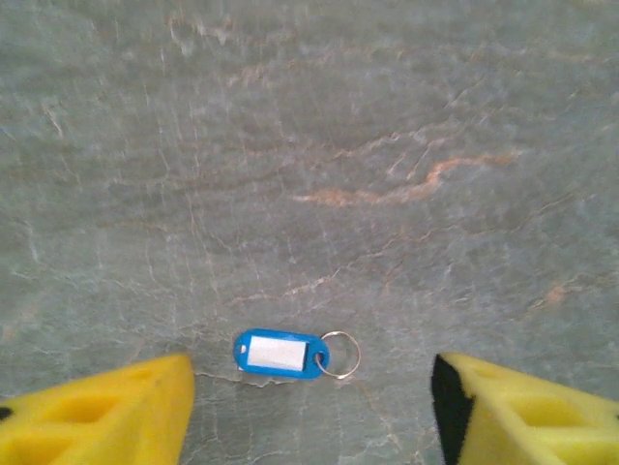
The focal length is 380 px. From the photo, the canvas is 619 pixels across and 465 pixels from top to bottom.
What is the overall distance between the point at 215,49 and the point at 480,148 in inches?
7.57

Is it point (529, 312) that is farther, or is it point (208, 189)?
point (529, 312)

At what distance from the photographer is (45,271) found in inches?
6.95

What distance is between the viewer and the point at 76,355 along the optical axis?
0.170m

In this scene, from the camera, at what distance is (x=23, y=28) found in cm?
20.7

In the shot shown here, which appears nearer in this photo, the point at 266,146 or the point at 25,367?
the point at 25,367

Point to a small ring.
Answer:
(339, 354)

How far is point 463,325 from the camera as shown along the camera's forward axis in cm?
22.7

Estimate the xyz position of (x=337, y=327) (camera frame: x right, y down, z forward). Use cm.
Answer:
(1.7, 5.1, 20.6)

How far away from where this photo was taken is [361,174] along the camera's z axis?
0.780 ft

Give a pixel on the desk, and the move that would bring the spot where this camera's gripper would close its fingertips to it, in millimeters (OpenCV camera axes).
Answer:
[387,145], offset (53, -92, 156)

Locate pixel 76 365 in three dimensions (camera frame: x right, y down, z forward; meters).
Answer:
(-0.102, 0.059, 0.169)

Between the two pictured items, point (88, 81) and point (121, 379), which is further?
point (88, 81)

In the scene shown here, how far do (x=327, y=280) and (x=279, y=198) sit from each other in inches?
2.13

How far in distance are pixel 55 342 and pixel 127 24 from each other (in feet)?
0.595

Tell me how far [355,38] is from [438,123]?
0.085m

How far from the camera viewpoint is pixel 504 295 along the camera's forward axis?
241 millimetres

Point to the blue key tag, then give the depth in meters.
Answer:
[279,352], 0.191 meters

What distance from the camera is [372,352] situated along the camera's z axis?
0.682 ft

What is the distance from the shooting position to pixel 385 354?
209 mm
